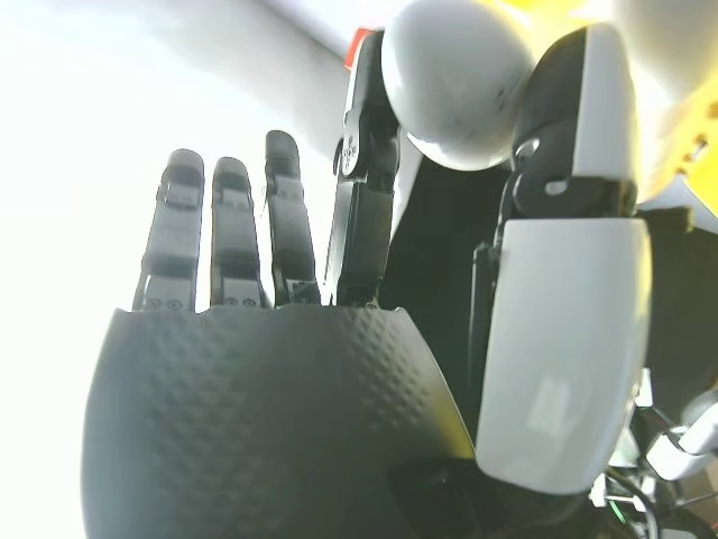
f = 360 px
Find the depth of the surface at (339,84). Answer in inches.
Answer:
16.7
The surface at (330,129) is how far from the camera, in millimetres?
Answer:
437
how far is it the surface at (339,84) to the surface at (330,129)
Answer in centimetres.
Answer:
5.3
